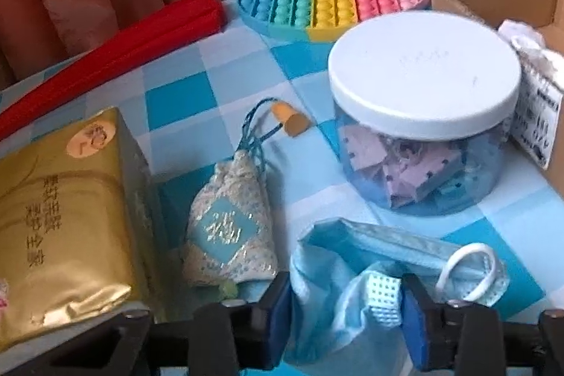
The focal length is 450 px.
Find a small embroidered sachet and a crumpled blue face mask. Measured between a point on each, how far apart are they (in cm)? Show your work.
Small embroidered sachet: pixel (227, 224), depth ~ 21.9 cm
Crumpled blue face mask: pixel (353, 285), depth ~ 14.0 cm
Gap across the image ~ 6.3 cm
Depth gap = 21.9 - 14.0 = 7.9 cm
Total distance = sqrt(gap across the image**2 + depth gap**2) = sqrt(6.3**2 + 7.9**2) = 10.1 cm
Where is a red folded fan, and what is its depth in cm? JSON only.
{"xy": [100, 67], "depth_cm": 35.4}
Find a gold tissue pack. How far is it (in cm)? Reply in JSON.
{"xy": [52, 224], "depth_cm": 17.2}
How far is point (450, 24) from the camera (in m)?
0.240
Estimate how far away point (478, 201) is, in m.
0.244
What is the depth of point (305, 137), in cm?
28.9
